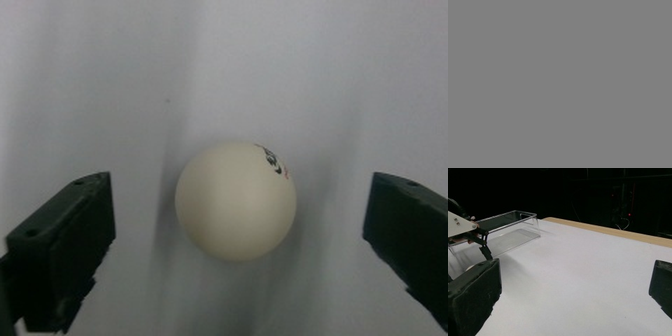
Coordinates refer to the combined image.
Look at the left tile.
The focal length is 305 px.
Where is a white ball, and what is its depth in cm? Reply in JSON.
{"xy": [235, 203], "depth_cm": 8.9}
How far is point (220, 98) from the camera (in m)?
0.124
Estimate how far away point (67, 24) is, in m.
0.125
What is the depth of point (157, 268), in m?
0.131
